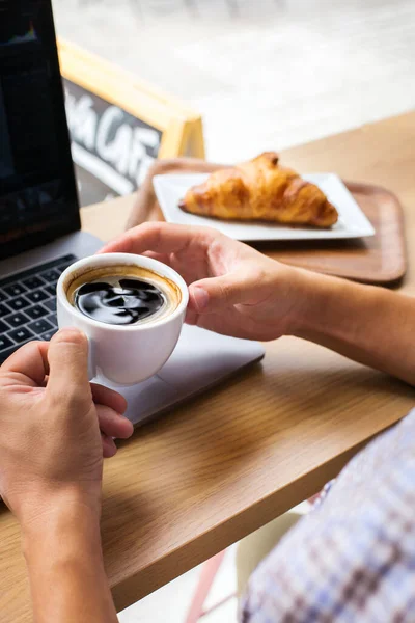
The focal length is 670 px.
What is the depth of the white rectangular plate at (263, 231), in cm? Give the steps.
Opposite edges: (160, 206), (360, 208)
Real size ~ 28.5 cm
Size in pixels = sqrt((360 - 160)**2 + (208 - 206)**2) = 200 px
Distance = focal length * real size / size in pixels = 670 * 28.5 / 200 = 95.5 cm
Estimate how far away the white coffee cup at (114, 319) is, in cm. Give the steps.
Opposite edges: (56, 319), (184, 319)
Real size ~ 10.4 cm
Size in pixels = 184 - 56 = 128 px
Distance = focal length * real size / size in pixels = 670 * 10.4 / 128 = 54.4 cm
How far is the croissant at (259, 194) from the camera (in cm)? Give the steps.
Opposite edges: (180, 201), (338, 214)
Real size ~ 22.4 cm
Size in pixels = sqrt((338 - 180)**2 + (214 - 201)**2) = 159 px
Distance = focal length * real size / size in pixels = 670 * 22.4 / 159 = 94.4 cm
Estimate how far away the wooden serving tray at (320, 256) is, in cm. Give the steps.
Opposite edges: (252, 244), (403, 280)
Real size ~ 21.2 cm
Size in pixels = sqrt((403 - 252)**2 + (280 - 244)**2) = 155 px
Distance = focal length * real size / size in pixels = 670 * 21.2 / 155 = 91.6 cm
